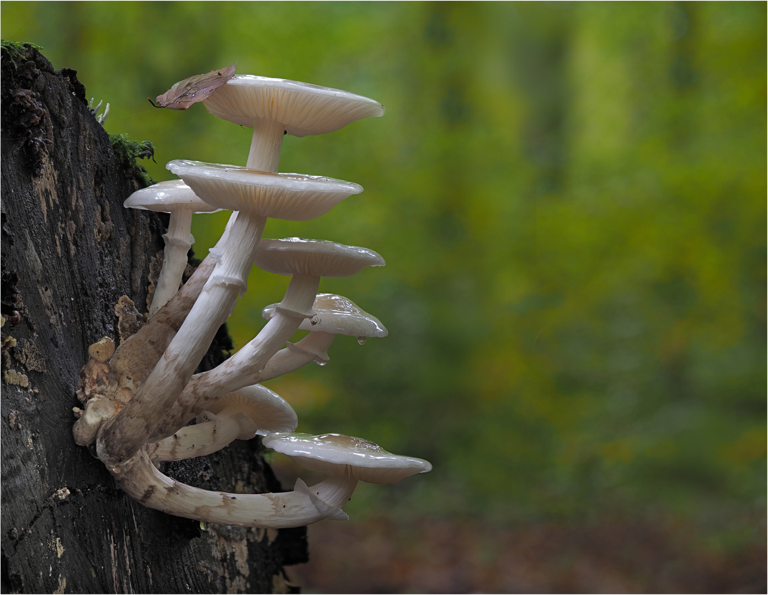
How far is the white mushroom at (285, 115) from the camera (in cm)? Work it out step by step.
Opposite edges: (247, 167), (374, 100)
Physical span ≈ 4.5 cm
Span in the image = √((374 − 247)² + (167 − 100)²) = 144 px
Focal length ≈ 2560 px
Depth = focal length × physical span ÷ span in the image = 2560 × 4.5 ÷ 144 = 80.0 cm
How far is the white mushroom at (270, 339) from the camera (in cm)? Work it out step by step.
Opposite edges: (148, 440), (383, 259)
Physical span ≈ 9.4 cm
Span in the image = √((383 − 148)² + (440 − 259)²) = 297 px
Depth = focal length × physical span ÷ span in the image = 2560 × 9.4 ÷ 297 = 81.0 cm
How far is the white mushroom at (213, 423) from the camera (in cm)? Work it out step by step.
Opposite edges: (146, 446), (291, 406)
Physical span ≈ 5.0 cm
Span in the image = √((291 − 146)² + (446 − 406)²) = 150 px
Depth = focal length × physical span ÷ span in the image = 2560 × 5.0 ÷ 150 = 85.3 cm
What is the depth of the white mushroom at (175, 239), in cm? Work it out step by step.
Opposite edges: (139, 189), (165, 303)
Physical span ≈ 3.9 cm
Span in the image = √((165 − 139)² + (303 − 189)²) = 117 px
Depth = focal length × physical span ÷ span in the image = 2560 × 3.9 ÷ 117 = 85.3 cm
